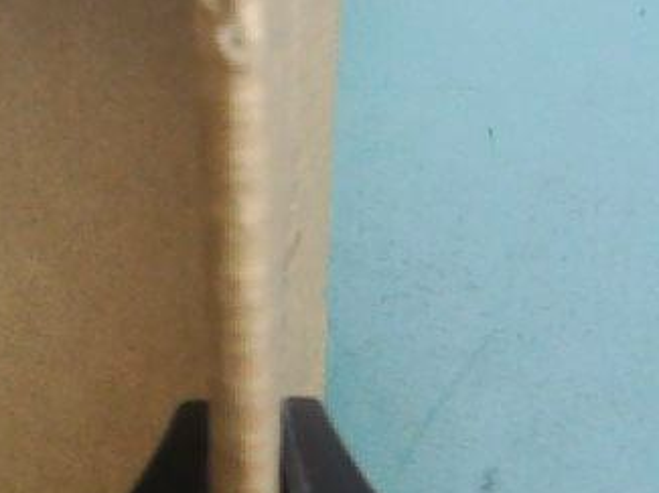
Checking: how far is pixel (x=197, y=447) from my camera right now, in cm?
Roughly 10.4 centimetres from the viewpoint.
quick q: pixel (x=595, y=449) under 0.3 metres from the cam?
nope
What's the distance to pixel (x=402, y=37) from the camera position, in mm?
About 450 millimetres from the camera.
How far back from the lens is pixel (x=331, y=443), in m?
Maybe 0.107 metres.
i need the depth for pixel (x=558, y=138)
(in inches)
Somewhere near 17.2 inches.
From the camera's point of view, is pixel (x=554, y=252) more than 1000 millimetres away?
nope
